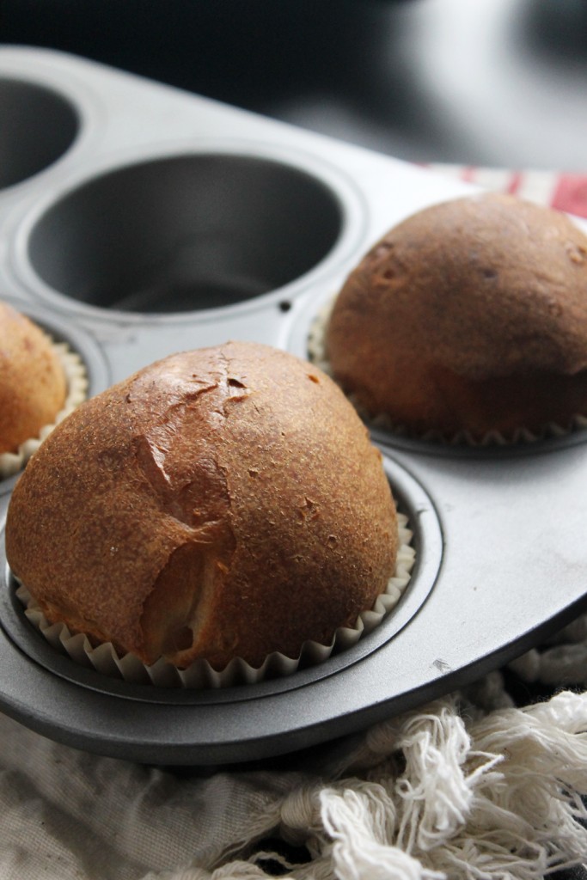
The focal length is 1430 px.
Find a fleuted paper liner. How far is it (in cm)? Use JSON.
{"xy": [234, 668], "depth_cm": 21.9}
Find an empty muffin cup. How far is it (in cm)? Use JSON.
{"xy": [184, 232], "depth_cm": 36.3}
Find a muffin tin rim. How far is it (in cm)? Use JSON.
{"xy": [195, 149], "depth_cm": 35.4}
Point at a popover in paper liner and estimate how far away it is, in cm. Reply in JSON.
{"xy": [207, 511], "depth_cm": 21.7}
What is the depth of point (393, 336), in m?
0.26
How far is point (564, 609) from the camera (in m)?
0.23
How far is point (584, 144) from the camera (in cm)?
40.5
